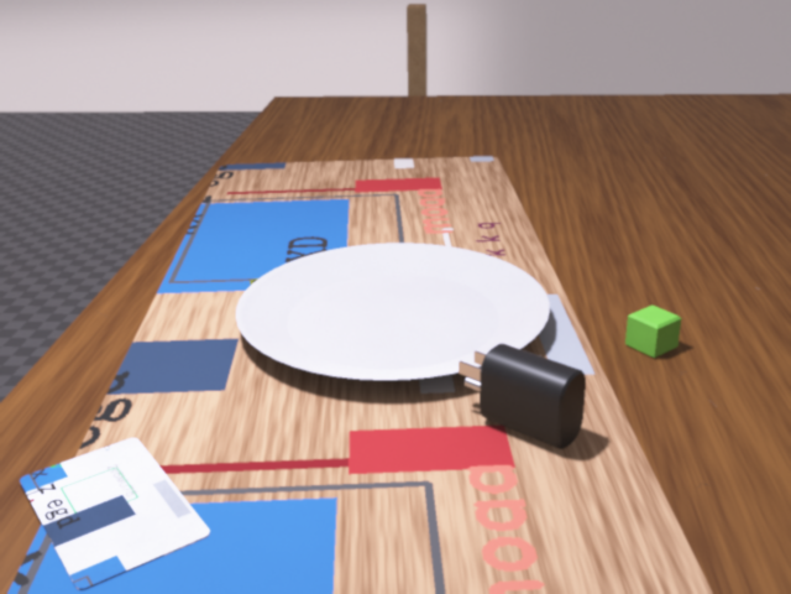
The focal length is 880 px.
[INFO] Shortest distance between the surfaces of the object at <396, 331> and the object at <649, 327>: 4 cm
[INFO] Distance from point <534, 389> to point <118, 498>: 19 cm
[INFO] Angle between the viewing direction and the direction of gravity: 65 deg
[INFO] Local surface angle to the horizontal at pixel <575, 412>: 90 deg
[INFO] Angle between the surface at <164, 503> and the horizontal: 0 deg
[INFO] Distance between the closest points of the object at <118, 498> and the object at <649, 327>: 25 cm
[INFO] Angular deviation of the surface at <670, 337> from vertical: 0 deg
